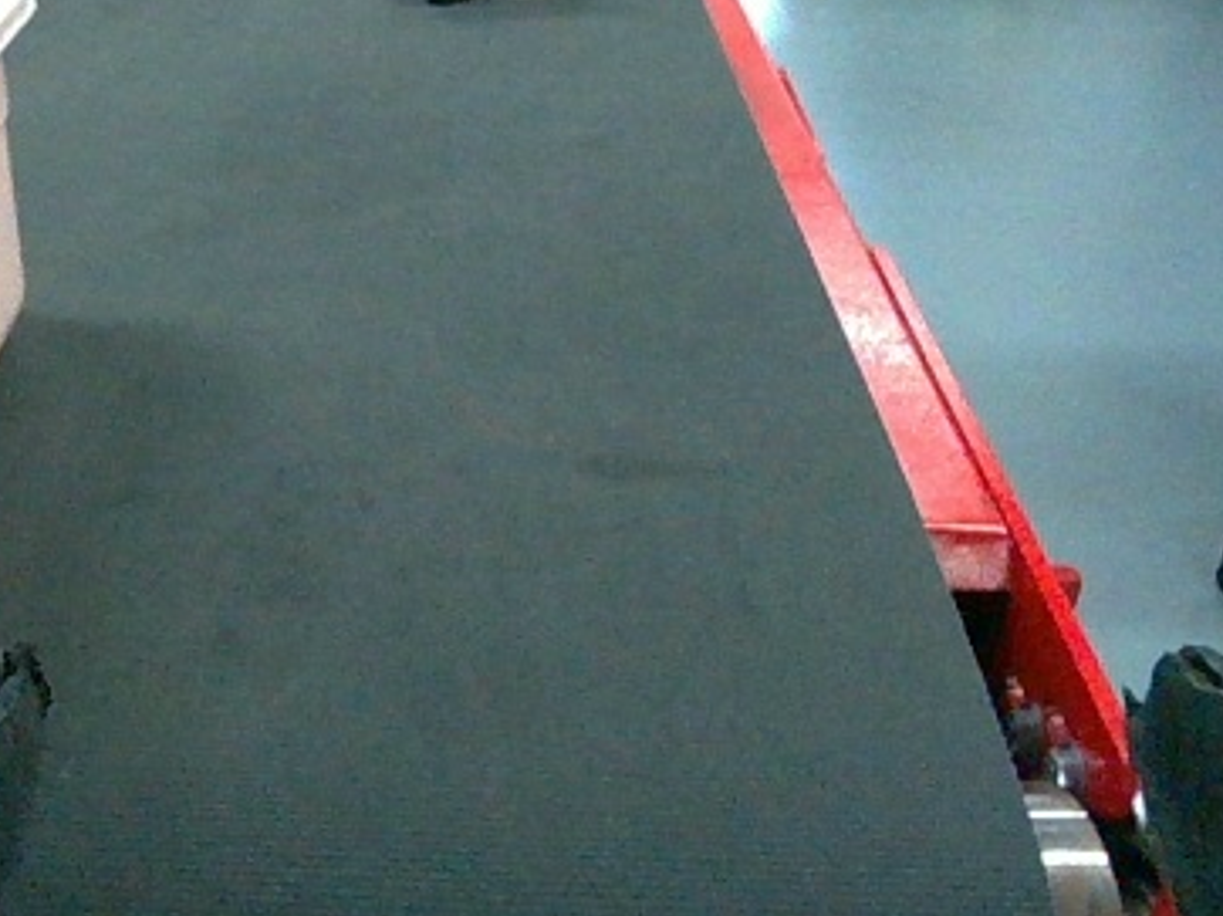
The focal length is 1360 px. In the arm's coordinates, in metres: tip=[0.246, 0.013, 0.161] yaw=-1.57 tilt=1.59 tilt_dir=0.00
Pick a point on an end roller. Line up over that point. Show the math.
End roller: pixel (1079, 897)
Going straight down, the gripper lands: below the picture
Offset right in the picture ≈ 0.152 m
Offset up in the picture ≈ 0.167 m
Picture right, in the arm's axes = (cos(yaw), sin(yaw)) = (cos(-1.57), sin(-1.57)) = (0.001, -1.000)
Picture up, in the arm's axes = (-sin(yaw), cos(yaw)) = (1.000, 0.001)
Move = offset right × picture right + offset up × picture up = 0.152 × (0.001, -1.000) + 0.167 × (1.000, 0.001) = (0.167, -0.152) m
New position = tip + move = (0.246, 0.013) + (0.167, -0.152) = (0.413, -0.139) m
Distance to move = √(0.167² + (-0.152)²) = 0.226 m
Lined up before moving (within 0.02 m)? 0.226 ≥ 0.02, so no
